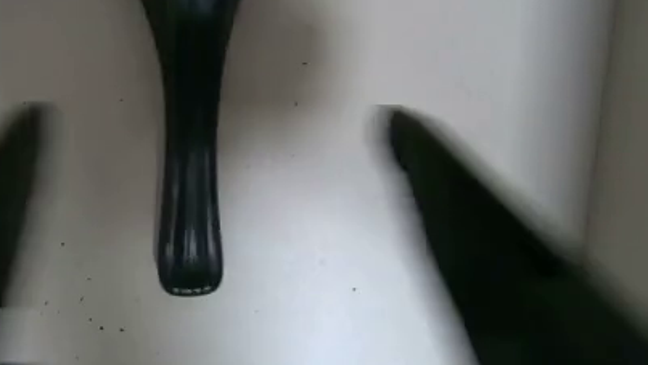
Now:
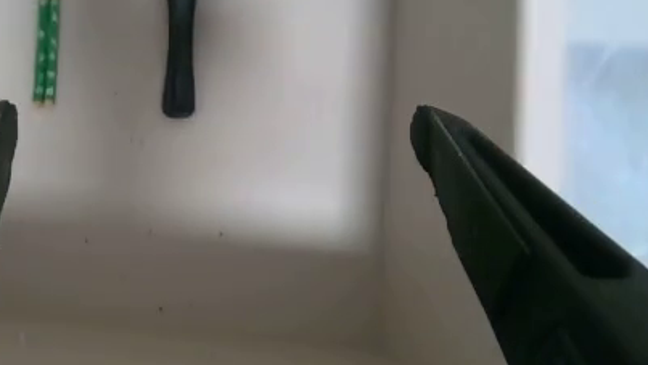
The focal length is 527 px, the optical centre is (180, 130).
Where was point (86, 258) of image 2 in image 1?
out of view
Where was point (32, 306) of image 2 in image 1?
out of view
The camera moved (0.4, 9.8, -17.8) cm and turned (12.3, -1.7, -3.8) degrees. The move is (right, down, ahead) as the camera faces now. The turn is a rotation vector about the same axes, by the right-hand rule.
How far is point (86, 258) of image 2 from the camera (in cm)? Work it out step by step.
Match in image 1: out of view, so can't triangulate
Estimated depth ≈ 36.1 cm
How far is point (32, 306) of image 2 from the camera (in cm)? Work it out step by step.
Match in image 1: out of view, so can't triangulate
Estimated depth ≈ 36.0 cm
